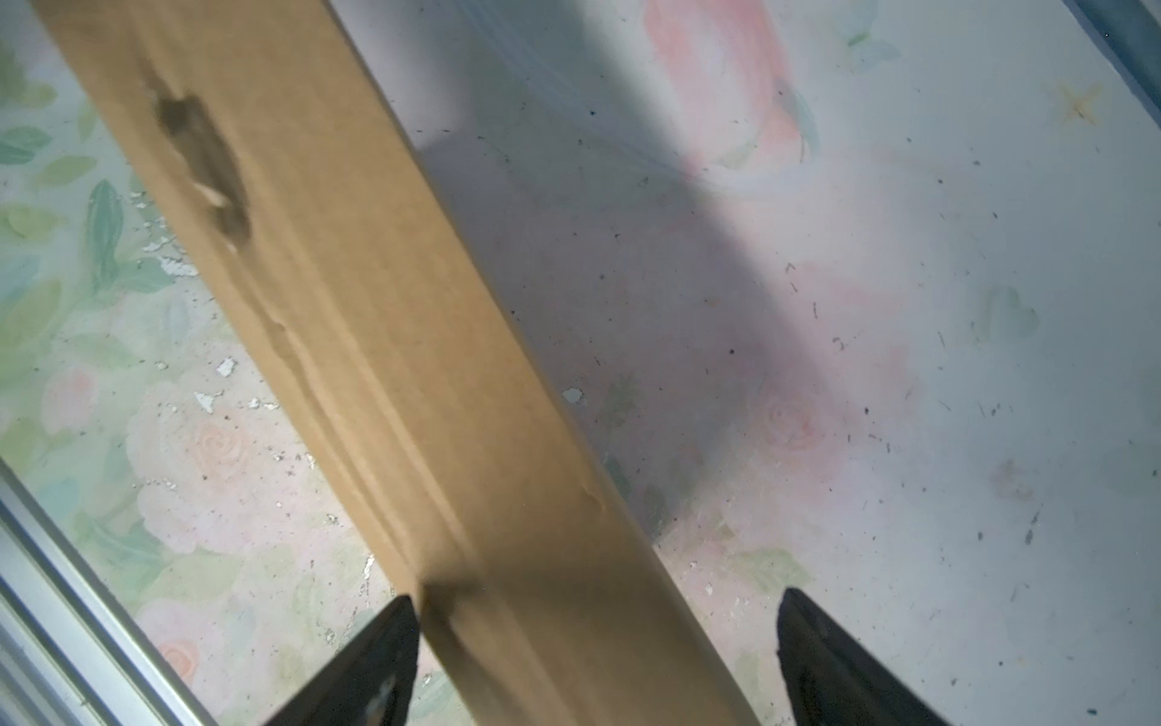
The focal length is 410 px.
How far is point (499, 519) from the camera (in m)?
0.098
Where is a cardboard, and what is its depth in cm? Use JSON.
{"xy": [231, 89], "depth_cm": 9.7}
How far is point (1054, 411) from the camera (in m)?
0.272
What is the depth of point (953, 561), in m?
0.271
